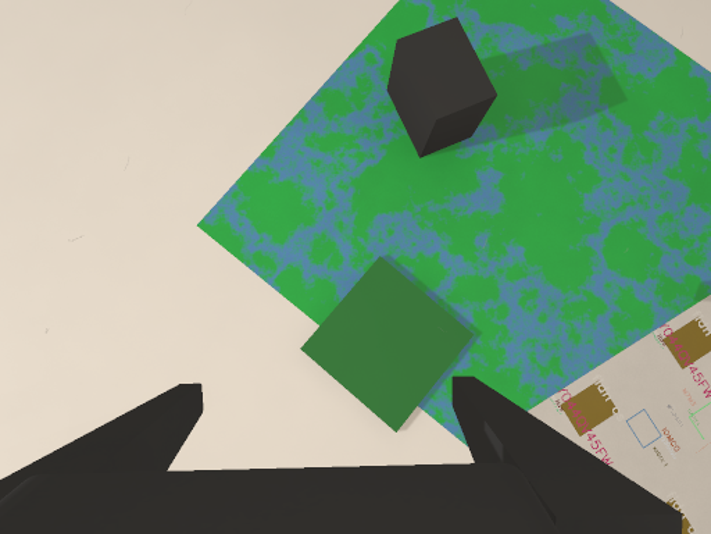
**Question:** What's the distance to the tile located at (388, 344) from the camera position? (in centimeters)
**Answer:** 25.4

**Question:** What's the distance to the block located at (439, 86) from the camera position? (in centimeters)
**Answer:** 23.3

**Question:** What's the distance to the spot at (589, 351) from the camera position? (in centimeters)
**Answer:** 26.1

**Question:** What's the distance to the spot at (140, 103) from the camera position? (in centimeters)
**Answer:** 27.4

**Question:** What's the distance to the spot at (247, 252) from the camera position? (in centimeters)
**Answer:** 26.2

